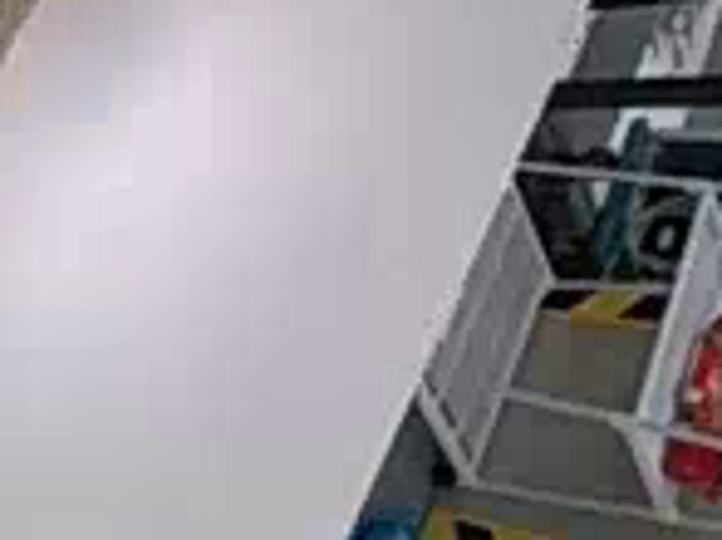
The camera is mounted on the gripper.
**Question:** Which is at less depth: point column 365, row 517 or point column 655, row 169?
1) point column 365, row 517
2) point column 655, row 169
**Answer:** 1)

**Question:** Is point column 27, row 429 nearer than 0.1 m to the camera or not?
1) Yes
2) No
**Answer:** 2)

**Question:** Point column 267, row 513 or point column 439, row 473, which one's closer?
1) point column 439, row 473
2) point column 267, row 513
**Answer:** 2)

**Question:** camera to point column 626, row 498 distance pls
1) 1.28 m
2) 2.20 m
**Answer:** 2)

